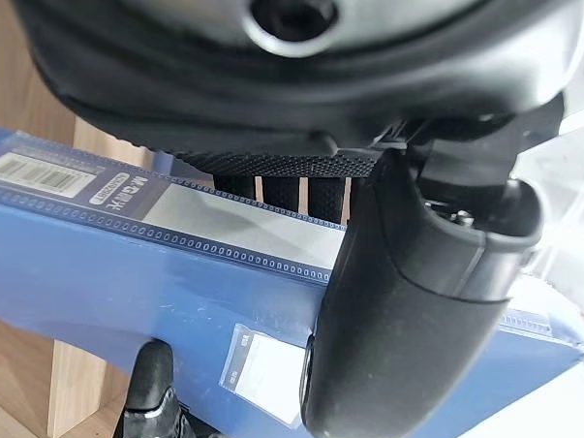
### distance camera the point at (277, 169)
Answer in m. Digits only.
0.097

### Please estimate how far the point at (415, 417) lies from the point at (273, 339). Answer in m. Digits only.
0.071

### Camera distance of the point at (96, 414) (m)? Digits only.
0.549

### Which one's further back, the point at (111, 217) or the point at (415, 417)?
point at (111, 217)

### Work out how far the point at (273, 339) is from the camera's viewpoint. Answer in m. Digits only.
0.127

